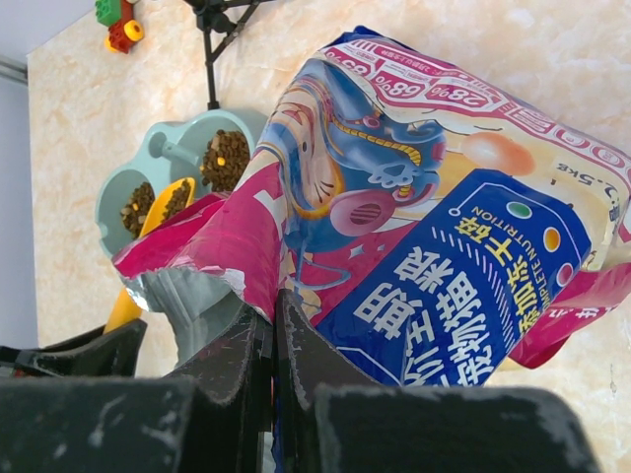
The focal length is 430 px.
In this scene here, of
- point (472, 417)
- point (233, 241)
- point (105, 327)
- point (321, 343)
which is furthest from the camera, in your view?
point (105, 327)

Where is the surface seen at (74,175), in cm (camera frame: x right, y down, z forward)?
(-40.9, -10.3, 69.3)

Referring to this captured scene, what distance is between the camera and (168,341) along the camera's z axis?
1.878 feet

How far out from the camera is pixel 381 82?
24.5cm

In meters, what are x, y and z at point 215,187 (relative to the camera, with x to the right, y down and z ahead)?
(-0.127, -0.061, 0.531)

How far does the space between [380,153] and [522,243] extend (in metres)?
0.079

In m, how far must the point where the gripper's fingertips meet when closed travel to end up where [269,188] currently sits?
0.039

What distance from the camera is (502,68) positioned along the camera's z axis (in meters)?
0.404

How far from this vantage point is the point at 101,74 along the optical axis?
0.675m

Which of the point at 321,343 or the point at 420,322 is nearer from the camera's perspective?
the point at 321,343

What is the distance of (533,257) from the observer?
20.4 cm

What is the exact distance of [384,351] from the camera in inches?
6.79

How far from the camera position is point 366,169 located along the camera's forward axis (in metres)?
0.205

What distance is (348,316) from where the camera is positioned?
0.579ft

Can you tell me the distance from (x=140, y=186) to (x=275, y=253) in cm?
51.4

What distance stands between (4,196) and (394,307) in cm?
86.0

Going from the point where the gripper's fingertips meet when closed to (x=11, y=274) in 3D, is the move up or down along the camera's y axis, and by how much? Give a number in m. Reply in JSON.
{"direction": "down", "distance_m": 0.049}

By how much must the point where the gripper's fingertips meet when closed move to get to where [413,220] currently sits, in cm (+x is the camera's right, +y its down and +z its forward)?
(6.0, -2.9, 5.3)

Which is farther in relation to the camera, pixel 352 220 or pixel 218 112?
pixel 218 112

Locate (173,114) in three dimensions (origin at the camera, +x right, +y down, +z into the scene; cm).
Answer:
(-20.3, -17.3, 59.3)

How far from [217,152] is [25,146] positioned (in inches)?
22.20

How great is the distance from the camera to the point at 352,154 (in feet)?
0.678

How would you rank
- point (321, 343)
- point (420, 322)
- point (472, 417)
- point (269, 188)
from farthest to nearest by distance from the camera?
1. point (420, 322)
2. point (269, 188)
3. point (321, 343)
4. point (472, 417)

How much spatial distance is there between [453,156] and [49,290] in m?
0.731

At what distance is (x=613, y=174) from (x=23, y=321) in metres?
0.899

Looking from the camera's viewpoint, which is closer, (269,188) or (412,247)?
(269,188)

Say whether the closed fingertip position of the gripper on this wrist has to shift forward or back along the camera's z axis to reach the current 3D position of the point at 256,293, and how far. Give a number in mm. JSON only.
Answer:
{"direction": "back", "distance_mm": 28}
